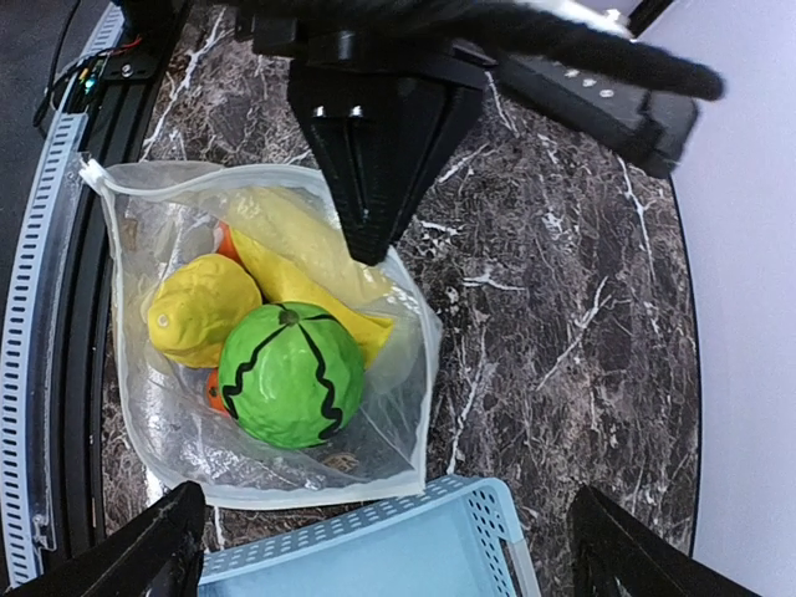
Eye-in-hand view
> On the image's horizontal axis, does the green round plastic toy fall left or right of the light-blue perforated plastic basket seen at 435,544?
left
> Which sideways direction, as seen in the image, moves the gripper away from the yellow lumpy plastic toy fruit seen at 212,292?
right
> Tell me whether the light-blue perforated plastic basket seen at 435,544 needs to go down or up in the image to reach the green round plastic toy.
up
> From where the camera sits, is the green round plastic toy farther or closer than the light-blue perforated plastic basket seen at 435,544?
closer
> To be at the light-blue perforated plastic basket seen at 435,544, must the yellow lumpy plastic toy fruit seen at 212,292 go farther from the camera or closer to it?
farther
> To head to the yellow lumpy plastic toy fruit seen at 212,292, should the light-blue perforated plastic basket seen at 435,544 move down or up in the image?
up
